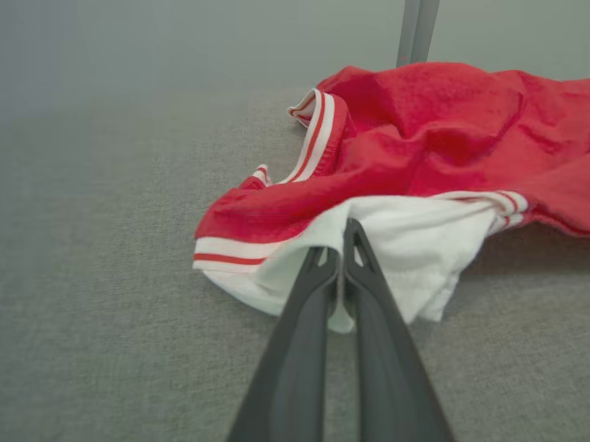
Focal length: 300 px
nearer of pixel (232,314) and pixel (218,72) = Pixel (232,314)
nearest to cam (pixel (326,64)|pixel (584,355)) = Pixel (584,355)
pixel (212,239) distance to camera = 6.5 in
lens-to-pixel (334,158) distance = 8.0 in
sensor-to-pixel (139,310) distance = 6.3 in
pixel (139,310) to pixel (232,314) straight line = 1.9 in
pixel (218,72) to pixel (212,239) dist = 21.7 in
est. distance pixel (334,158) to pixel (584,355) = 6.8 in
